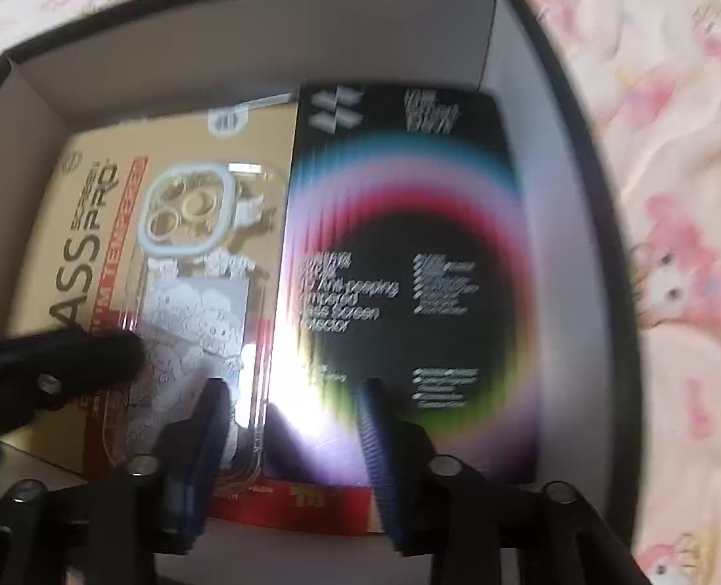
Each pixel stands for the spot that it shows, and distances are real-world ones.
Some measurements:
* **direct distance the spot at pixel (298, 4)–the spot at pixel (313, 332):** 6 in
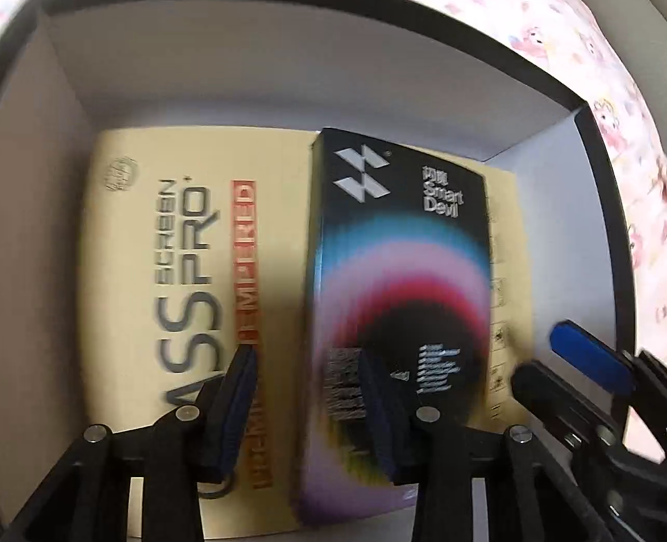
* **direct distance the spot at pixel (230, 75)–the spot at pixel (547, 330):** 9 in
